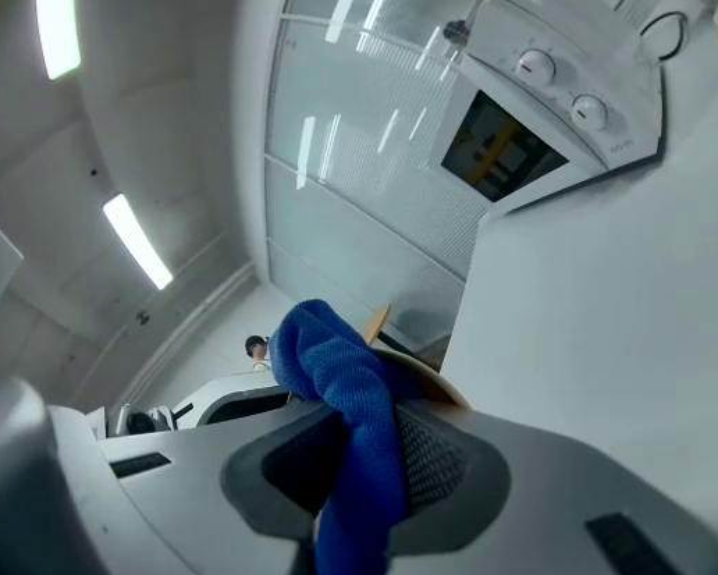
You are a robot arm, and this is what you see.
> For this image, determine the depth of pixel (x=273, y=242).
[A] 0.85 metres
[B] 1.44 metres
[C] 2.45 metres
C
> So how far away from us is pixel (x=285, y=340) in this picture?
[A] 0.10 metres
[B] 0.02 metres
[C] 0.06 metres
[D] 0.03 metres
A
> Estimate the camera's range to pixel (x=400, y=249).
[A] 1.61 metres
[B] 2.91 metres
A
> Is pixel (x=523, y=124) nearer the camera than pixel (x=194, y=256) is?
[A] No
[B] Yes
B
